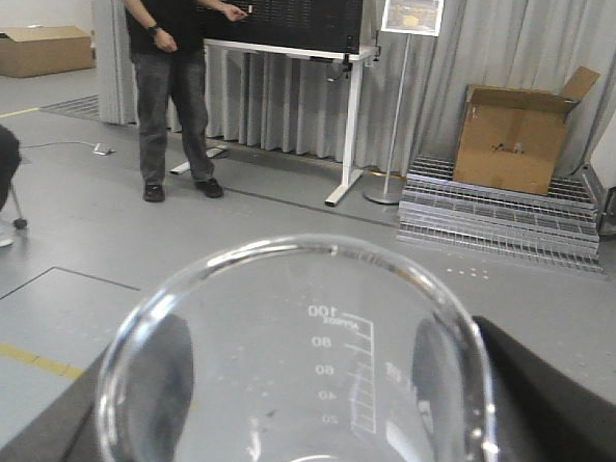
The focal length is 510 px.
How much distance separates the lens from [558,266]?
2.458m

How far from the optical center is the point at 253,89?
11.712 ft

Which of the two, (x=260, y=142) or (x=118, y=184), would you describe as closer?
(x=118, y=184)

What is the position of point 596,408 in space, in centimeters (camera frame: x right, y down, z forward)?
(4.6, 2.8, 8.3)

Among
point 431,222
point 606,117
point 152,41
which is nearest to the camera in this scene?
point 152,41

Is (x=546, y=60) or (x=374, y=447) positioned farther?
(x=546, y=60)

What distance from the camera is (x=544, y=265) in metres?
2.463

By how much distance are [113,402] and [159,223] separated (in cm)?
256.2

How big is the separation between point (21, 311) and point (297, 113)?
2235 millimetres

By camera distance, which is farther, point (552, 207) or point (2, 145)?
point (552, 207)

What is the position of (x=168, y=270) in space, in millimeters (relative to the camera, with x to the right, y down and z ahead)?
(-584, 166, 2162)

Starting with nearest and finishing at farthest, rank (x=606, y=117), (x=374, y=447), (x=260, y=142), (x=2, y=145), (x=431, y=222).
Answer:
(x=374, y=447)
(x=2, y=145)
(x=431, y=222)
(x=606, y=117)
(x=260, y=142)

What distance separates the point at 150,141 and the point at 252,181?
719 millimetres

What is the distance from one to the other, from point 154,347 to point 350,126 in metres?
2.950

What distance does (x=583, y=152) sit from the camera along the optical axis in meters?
3.073

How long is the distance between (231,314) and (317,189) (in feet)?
9.914

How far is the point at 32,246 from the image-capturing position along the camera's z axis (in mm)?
2267

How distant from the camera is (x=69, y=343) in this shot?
1708 millimetres

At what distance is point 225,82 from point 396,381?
12.213 feet

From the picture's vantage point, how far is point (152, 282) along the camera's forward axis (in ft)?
6.798

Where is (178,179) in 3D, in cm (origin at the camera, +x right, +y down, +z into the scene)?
(-79.2, -31.8, 312.4)

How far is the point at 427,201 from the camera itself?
2.744m

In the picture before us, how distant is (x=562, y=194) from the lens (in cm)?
278.5
